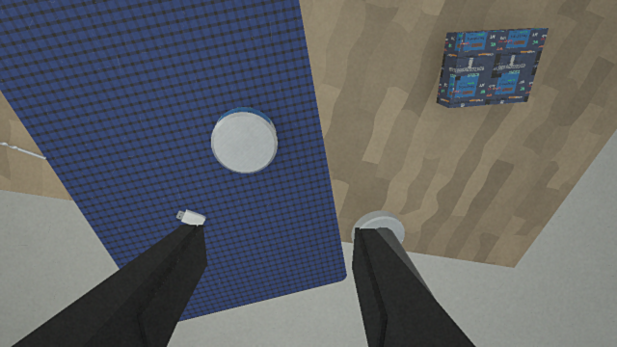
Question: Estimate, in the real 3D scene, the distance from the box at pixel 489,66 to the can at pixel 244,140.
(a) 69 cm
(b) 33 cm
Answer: b

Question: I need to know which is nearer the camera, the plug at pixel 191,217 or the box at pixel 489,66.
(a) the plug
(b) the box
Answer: b

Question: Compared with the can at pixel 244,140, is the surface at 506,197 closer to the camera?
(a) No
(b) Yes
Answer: a

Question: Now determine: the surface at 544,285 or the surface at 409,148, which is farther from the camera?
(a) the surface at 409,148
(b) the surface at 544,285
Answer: b

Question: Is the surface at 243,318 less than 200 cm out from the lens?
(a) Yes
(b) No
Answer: a

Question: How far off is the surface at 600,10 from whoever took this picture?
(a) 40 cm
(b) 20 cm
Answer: a

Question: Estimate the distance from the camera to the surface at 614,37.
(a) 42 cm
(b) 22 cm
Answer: a

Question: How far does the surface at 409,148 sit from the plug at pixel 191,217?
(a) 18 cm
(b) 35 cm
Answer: b

